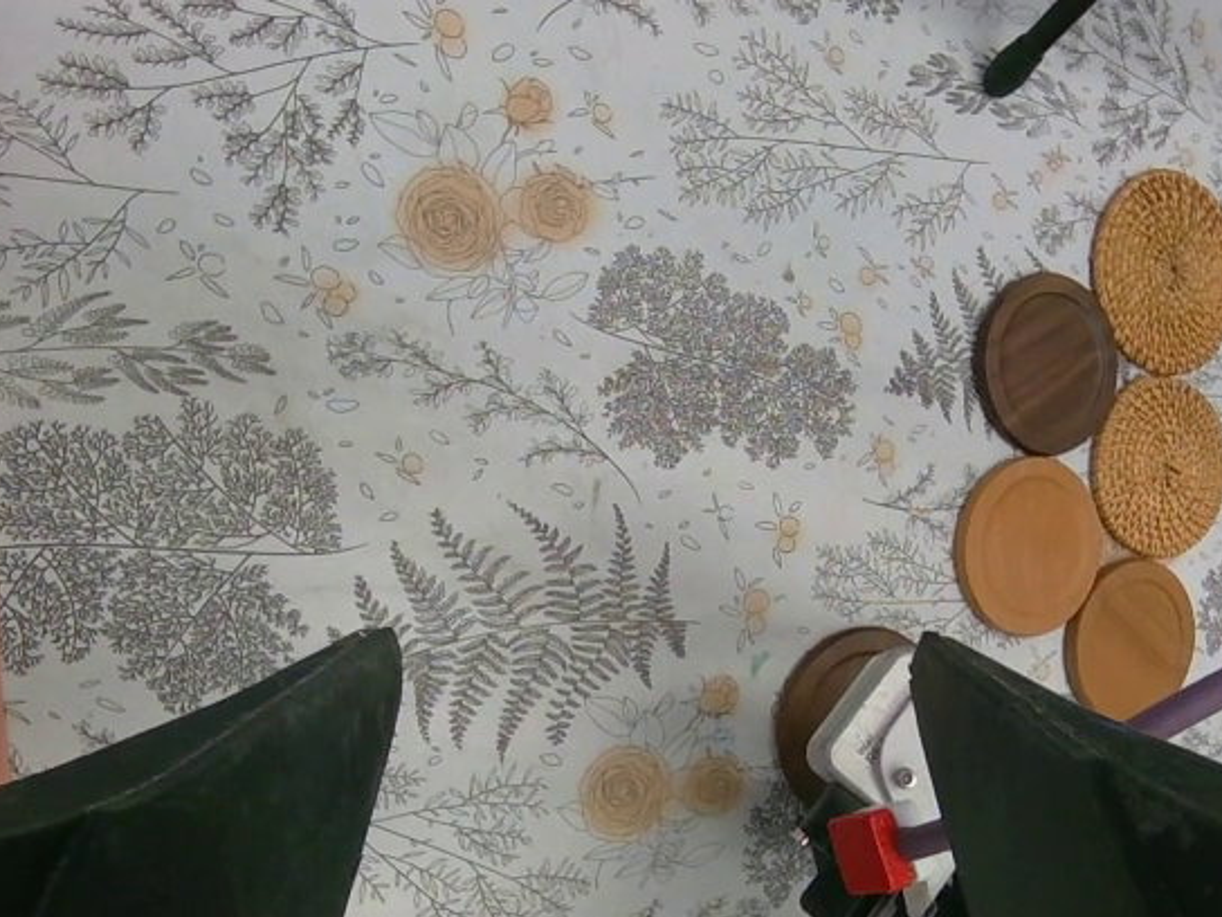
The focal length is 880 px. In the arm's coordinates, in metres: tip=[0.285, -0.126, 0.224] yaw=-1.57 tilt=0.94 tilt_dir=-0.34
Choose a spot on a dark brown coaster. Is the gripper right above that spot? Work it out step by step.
Dark brown coaster: pixel (834, 661)
Spot straight below the gripper: (442, 588)
Error right in the picture ~ 0.172 m
Error up in the picture ~ -0.036 m
Picture right, in the arm's axes = (cos(yaw), sin(yaw)) = (cos(-1.57), sin(-1.57)) = (0.001, -1.000)
Picture up, in the arm's axes = (-sin(yaw), cos(yaw)) = (1.000, 0.001)
Move = error right * picture right + error up * picture up = 0.172 * (0.001, -1.000) + (-0.036) * (1.000, 0.001) = (-0.036, -0.172) m
New position = tip + move = (0.285, -0.126) + (-0.036, -0.172) = (0.249, -0.298) m
Distance to move = sqrt((-0.036)**2 + (-0.172)**2) = 0.176 m
Lined up (within 0.02 m)? 0.176 >= 0.02, so no
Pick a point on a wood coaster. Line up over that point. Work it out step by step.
Wood coaster: pixel (1029, 529)
Spot straight below the gripper: (442, 588)
Error right in the picture ~ 0.284 m
Error up in the picture ~ 0.024 m
Picture right, in the arm's axes = (cos(yaw), sin(yaw)) = (cos(-1.57), sin(-1.57)) = (0.001, -1.000)
Picture up, in the arm's axes = (-sin(yaw), cos(yaw)) = (1.000, 0.001)
Move = error right * picture right + error up * picture up = 0.284 * (0.001, -1.000) + 0.024 * (1.000, 0.001) = (0.024, -0.284) m
New position = tip + move = (0.285, -0.126) + (0.024, -0.284) = (0.309, -0.410) m
Distance to move = sqrt(0.024**2 + (-0.284)**2) = 0.285 m
Lined up already (within 0.02 m)? 0.285 >= 0.02, so no
